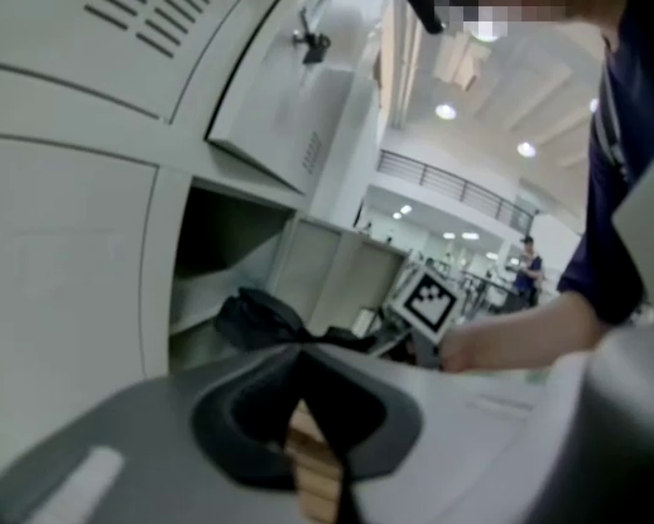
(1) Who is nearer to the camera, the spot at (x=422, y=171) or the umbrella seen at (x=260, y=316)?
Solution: The umbrella seen at (x=260, y=316)
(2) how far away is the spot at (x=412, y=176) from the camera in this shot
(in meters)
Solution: 5.86 meters
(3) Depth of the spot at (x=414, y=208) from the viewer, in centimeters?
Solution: 617 centimeters
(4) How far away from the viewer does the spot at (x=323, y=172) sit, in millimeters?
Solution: 390 millimeters
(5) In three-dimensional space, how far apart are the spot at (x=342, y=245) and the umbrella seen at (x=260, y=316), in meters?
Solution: 0.23 meters
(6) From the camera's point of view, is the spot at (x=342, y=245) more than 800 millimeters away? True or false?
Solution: False
